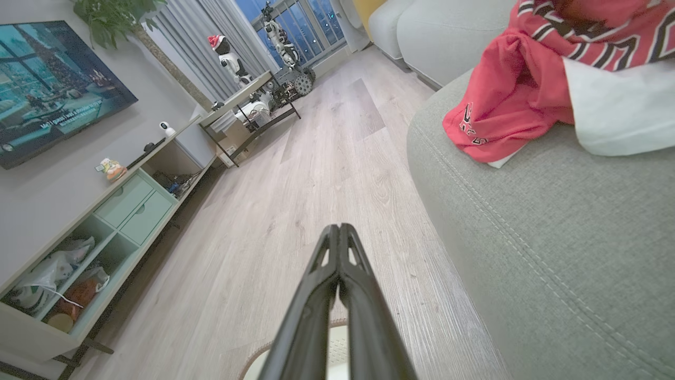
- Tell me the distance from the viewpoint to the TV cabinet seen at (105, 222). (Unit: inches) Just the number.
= 53
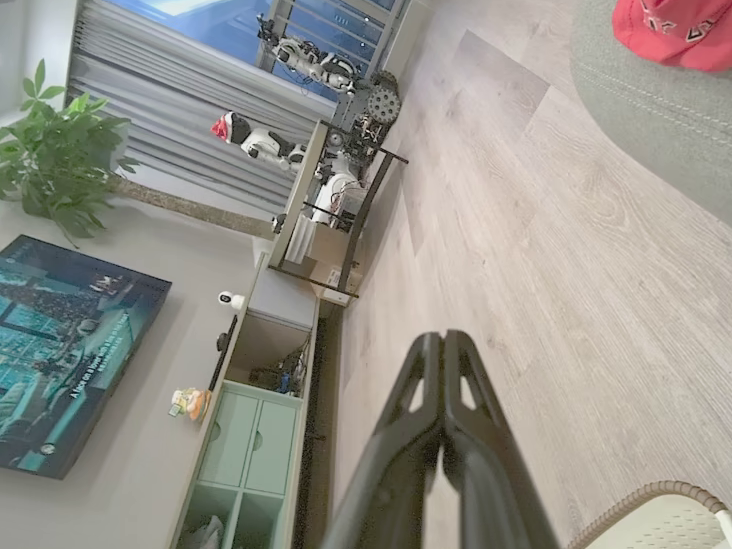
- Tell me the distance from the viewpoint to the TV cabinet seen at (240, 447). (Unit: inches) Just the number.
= 70
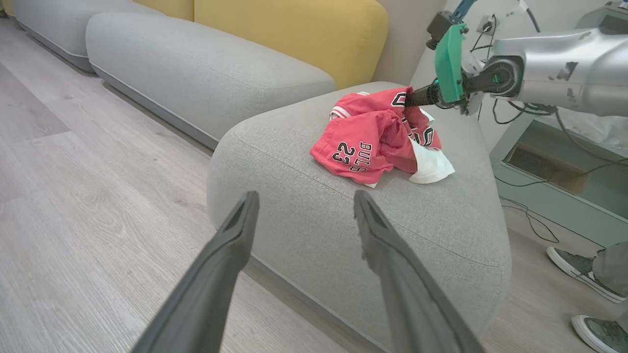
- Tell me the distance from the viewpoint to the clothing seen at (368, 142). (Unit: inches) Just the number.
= 14
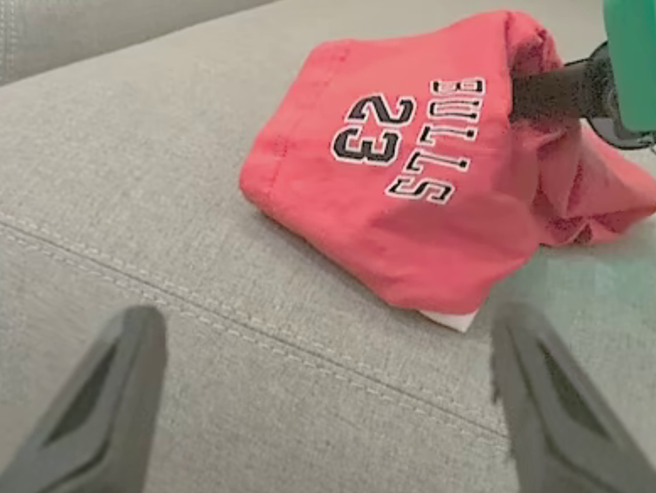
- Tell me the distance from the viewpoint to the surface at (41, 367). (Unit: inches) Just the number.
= 14
